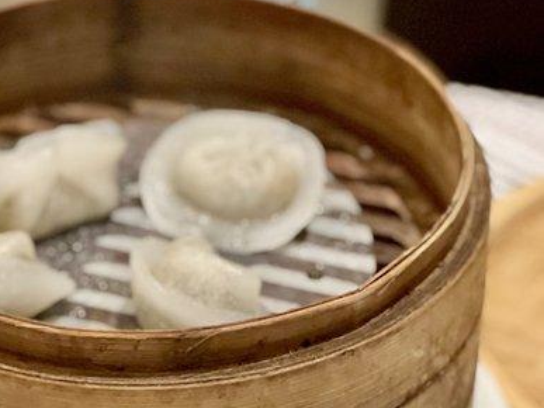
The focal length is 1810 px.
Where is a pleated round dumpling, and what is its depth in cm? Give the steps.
Position in the image: (234, 179)
Edges: (139, 180), (325, 179)
Span in the image = √((325 − 139)² + (180 − 179)²) = 186 px
True span ≈ 5.9 cm
Depth = focal length × true span / span in the image = 1810 × 5.9 / 186 = 57.4 cm
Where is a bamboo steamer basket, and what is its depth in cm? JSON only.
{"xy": [151, 384], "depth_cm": 43.4}
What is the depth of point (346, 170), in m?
0.599
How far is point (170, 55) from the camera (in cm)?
62.1
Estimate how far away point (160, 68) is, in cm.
62.4
